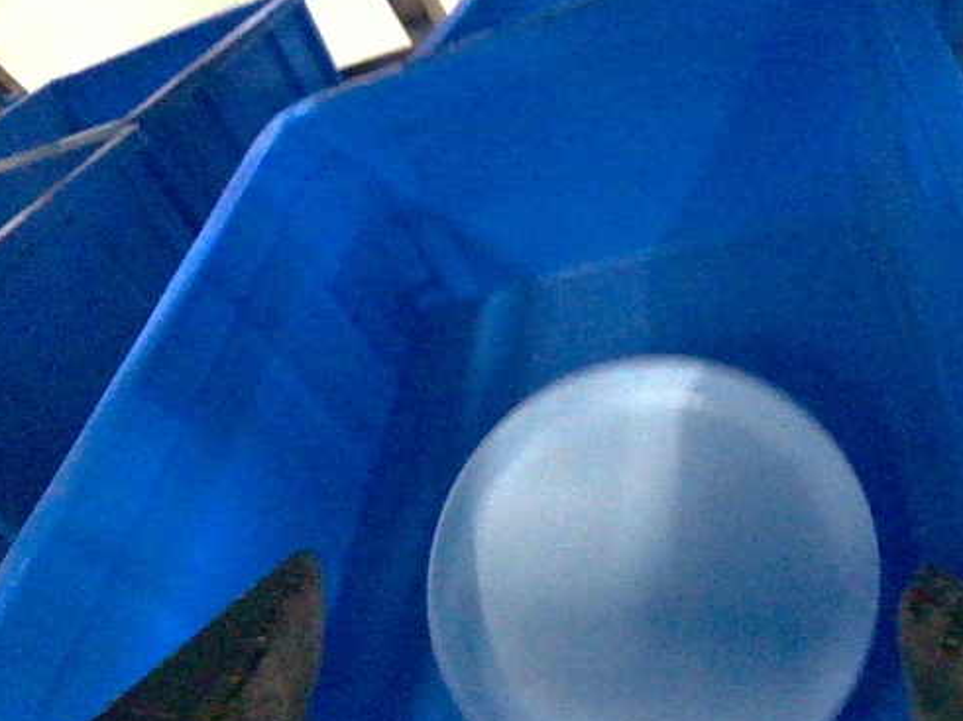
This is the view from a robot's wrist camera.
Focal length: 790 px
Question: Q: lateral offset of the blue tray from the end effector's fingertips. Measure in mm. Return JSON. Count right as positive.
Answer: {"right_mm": 72}

